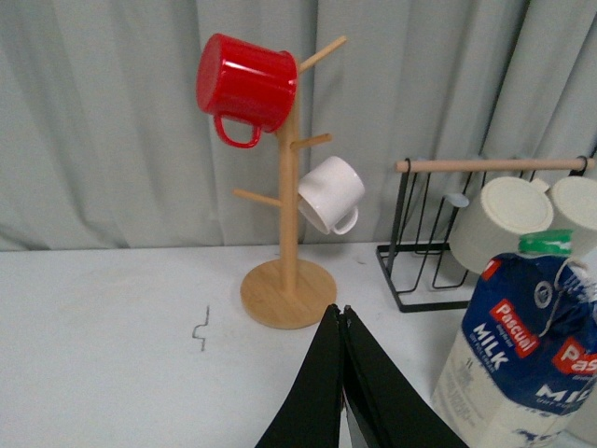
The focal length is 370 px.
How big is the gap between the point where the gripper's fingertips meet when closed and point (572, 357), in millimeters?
195

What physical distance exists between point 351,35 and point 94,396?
1.502 ft

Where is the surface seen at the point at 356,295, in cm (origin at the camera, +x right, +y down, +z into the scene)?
(7.8, 8.8, 50.3)

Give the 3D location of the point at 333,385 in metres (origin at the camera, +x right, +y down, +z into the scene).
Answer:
(0.006, 0.029, 0.070)

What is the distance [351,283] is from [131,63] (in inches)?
15.00

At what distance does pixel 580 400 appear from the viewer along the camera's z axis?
23.5 cm

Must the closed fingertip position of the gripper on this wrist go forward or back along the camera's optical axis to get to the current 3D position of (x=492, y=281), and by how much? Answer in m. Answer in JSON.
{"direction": "forward", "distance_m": 0.186}

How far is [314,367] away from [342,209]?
1.211 ft

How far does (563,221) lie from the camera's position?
1.300 feet

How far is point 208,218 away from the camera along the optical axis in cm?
54.1

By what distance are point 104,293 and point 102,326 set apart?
6.1 centimetres

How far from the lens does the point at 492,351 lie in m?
0.27

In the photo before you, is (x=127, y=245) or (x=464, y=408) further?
(x=127, y=245)

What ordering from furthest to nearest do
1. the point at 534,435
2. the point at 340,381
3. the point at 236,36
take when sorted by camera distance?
the point at 236,36, the point at 534,435, the point at 340,381

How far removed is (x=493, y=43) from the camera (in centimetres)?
42.5

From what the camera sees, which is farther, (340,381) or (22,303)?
(22,303)

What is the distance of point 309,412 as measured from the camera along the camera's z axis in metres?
0.06

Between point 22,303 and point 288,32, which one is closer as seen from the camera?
point 288,32

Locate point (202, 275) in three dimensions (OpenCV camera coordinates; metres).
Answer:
(-0.137, 0.065, 0.531)

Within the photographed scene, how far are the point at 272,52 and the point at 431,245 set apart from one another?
390mm

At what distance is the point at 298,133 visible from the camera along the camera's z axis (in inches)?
14.88

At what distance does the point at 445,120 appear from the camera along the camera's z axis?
0.47 m

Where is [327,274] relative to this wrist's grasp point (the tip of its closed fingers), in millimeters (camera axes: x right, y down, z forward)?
(31, 41, 416)

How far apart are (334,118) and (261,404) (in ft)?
1.08

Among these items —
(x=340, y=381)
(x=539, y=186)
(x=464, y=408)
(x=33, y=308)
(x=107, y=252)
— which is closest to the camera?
(x=340, y=381)

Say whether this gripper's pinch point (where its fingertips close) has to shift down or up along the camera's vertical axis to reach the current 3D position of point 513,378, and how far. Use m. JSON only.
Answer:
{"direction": "down", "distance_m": 0.079}

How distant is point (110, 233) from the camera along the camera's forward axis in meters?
0.56
